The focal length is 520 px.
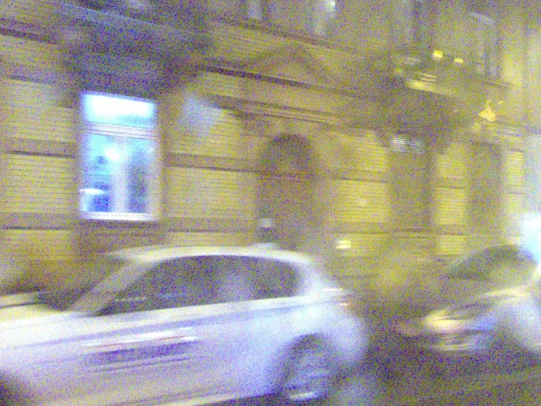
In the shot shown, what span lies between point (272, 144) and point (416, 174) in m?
3.83

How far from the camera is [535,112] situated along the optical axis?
1428cm

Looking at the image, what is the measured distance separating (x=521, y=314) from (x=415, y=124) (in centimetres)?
653

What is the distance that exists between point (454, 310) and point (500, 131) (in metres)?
8.93

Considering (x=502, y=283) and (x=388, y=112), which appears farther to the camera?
(x=388, y=112)

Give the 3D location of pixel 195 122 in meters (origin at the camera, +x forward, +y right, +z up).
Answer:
(9.26, -1.31, 1.36)

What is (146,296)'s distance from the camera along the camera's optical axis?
4.08 metres

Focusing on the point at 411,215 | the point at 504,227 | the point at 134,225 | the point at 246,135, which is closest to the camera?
the point at 134,225

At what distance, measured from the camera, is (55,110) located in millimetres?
8085

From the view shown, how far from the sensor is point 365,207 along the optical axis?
11.1m

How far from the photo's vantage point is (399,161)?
11.9 metres

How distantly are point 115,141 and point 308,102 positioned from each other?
3.85 metres

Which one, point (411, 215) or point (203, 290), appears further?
point (411, 215)

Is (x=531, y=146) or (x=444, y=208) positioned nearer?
(x=444, y=208)

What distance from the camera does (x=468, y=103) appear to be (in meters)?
11.5

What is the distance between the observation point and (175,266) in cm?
512

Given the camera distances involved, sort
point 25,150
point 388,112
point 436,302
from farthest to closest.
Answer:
point 388,112 → point 25,150 → point 436,302

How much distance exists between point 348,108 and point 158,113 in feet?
13.5

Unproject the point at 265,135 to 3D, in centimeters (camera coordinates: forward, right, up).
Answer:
(1001, -9, 123)

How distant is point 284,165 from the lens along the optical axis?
10418 millimetres

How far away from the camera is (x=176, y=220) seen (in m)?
8.90

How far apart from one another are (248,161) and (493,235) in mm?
7279

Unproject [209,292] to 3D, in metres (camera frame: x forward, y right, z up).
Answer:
(4.37, -0.51, -0.72)
